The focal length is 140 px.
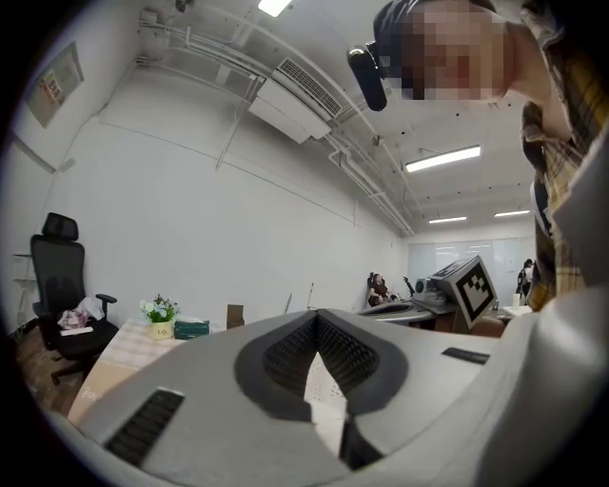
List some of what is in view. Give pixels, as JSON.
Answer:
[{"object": "chair", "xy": [58, 286]}]

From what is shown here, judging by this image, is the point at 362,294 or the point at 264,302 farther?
the point at 362,294

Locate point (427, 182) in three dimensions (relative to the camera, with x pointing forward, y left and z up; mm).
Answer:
(3116, -3049, 1571)

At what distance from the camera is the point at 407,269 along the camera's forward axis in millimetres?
4807

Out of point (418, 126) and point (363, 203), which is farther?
point (363, 203)

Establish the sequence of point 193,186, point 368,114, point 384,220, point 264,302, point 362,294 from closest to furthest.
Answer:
point 193,186, point 264,302, point 368,114, point 362,294, point 384,220

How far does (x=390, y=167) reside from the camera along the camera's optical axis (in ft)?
9.558

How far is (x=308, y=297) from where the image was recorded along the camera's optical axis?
77.61 inches

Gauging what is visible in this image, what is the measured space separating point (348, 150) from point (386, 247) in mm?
3092

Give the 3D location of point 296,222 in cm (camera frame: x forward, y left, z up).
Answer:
(191.8, 23.8, 24.9)

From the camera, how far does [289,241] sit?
1833 mm

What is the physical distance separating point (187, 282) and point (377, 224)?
3903 millimetres

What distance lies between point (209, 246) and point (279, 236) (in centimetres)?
79.1

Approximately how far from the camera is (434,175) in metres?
2.787

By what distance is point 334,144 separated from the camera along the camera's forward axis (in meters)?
1.721

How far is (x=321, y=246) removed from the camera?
2210 millimetres

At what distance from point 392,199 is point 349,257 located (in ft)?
7.670

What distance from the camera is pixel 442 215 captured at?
4.100m
